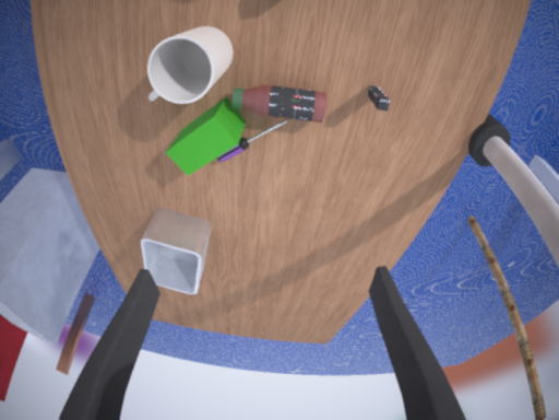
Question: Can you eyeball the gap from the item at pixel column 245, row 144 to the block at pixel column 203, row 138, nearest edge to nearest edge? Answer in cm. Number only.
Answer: 1.3

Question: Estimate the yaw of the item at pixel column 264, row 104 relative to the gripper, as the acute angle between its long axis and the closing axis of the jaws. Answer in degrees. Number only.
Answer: 7

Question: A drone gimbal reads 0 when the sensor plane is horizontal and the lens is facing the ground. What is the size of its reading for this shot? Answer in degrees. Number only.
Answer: 44

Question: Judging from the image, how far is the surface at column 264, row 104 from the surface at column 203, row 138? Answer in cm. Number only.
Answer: 9.3

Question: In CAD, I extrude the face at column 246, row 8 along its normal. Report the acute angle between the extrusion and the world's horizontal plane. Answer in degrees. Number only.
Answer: 90

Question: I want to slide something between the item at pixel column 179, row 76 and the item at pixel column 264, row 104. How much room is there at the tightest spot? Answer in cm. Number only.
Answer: 2.6

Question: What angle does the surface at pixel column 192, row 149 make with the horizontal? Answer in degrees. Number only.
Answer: 0

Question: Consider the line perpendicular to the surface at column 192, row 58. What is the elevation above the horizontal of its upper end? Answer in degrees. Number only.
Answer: 90

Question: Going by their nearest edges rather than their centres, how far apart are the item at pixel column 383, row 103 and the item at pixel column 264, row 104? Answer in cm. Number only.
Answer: 6.5

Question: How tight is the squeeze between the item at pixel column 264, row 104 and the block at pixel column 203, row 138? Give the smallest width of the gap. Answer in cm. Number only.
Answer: 0.7

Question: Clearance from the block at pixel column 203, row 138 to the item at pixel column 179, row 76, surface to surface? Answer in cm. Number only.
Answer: 3.4

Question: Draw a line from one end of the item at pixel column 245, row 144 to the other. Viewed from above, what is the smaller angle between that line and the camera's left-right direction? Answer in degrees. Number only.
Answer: 31

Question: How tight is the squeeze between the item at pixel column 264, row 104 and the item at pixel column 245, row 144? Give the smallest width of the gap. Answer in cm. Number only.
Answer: 1.1

